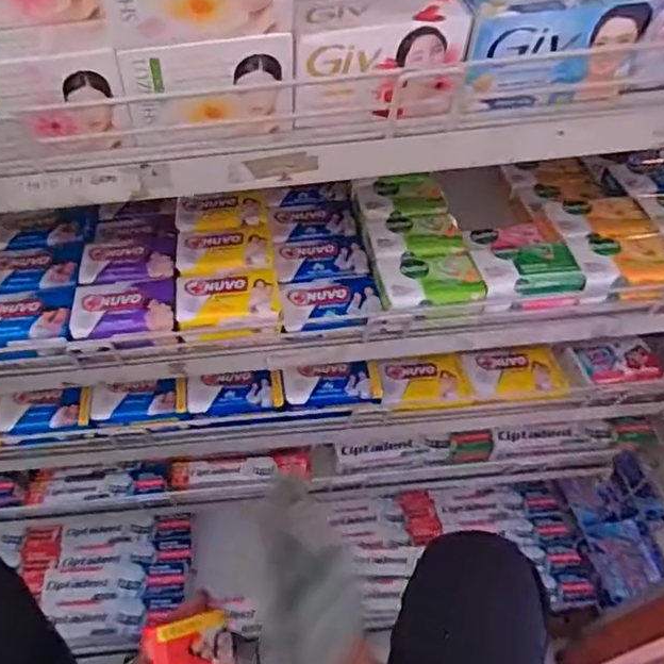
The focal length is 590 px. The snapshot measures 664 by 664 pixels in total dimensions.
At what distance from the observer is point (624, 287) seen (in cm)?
51.1

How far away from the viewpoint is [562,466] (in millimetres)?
789

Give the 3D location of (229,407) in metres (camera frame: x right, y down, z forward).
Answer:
(-0.103, 0.072, 0.571)

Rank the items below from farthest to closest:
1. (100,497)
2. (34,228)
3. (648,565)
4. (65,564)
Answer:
(648,565)
(65,564)
(100,497)
(34,228)

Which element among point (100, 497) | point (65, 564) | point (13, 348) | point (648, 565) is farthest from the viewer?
point (648, 565)

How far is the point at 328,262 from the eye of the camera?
20.67 inches

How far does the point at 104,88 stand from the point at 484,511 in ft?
2.877

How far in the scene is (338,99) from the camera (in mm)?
339

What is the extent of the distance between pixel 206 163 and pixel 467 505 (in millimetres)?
798

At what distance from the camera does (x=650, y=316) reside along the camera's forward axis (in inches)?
21.49

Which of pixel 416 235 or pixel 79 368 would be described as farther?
pixel 416 235

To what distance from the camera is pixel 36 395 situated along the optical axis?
0.551m

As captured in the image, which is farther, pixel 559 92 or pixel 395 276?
pixel 395 276

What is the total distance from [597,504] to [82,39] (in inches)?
39.17

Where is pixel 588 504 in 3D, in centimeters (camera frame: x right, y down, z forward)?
(38.4, 26.4, 101.5)

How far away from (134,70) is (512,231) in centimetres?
37.8

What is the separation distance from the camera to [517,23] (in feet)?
1.071

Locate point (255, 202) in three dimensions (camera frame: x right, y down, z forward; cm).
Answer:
(-7.3, -12.0, 53.6)

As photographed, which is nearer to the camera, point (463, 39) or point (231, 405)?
point (463, 39)

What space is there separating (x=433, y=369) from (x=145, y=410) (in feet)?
0.987

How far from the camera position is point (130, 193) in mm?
338

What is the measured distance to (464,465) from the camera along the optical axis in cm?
75.8

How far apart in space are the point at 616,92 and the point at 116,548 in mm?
850
